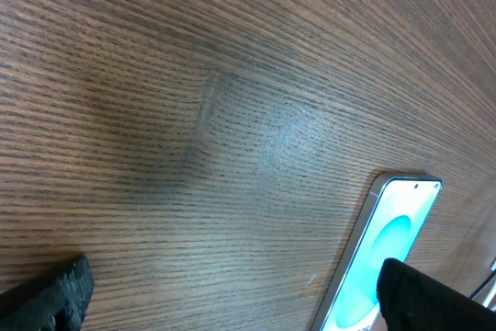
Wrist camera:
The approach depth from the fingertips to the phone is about 8.3 cm.
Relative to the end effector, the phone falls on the right.
